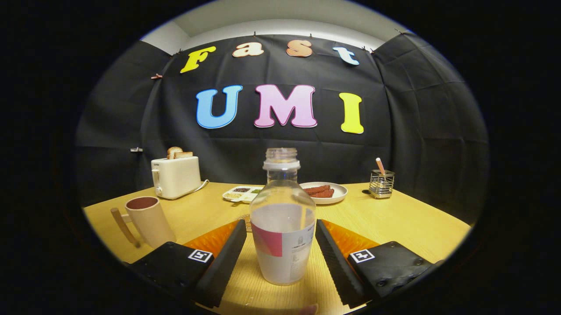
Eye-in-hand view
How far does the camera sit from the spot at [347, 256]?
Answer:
7.1 centimetres.
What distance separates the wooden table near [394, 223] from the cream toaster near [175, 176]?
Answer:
68.3 centimetres.
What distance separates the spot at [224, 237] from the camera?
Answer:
10.2 centimetres.
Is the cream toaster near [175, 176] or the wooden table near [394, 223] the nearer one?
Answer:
The wooden table.
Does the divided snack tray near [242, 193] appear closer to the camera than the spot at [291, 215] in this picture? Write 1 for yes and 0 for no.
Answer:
0
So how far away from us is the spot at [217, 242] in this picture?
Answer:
9.1 centimetres.
